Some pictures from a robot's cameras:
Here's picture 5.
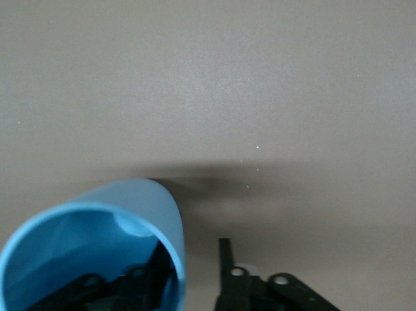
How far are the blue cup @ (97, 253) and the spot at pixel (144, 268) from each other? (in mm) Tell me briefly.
Roughly 75mm in a straight line.
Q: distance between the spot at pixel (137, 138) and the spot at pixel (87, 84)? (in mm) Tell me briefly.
About 54mm apart.
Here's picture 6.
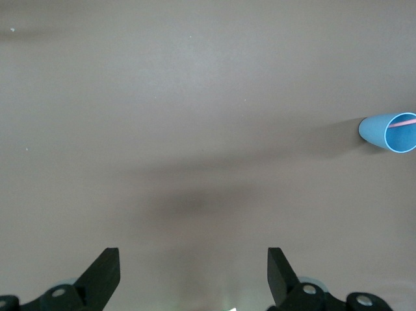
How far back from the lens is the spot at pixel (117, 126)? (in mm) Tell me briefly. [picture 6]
That's 549mm.
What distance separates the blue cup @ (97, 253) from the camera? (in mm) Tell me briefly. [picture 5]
Looks like 177mm.
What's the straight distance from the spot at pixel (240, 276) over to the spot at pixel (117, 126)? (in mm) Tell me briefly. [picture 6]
Close to 476mm.
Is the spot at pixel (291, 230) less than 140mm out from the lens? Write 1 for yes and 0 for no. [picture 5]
0
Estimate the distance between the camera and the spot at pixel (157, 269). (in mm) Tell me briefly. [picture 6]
It's roughly 628mm from the lens.
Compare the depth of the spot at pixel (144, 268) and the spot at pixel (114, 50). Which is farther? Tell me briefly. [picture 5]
The spot at pixel (114, 50) is farther.
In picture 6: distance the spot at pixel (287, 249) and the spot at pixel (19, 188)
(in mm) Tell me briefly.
Around 652mm.
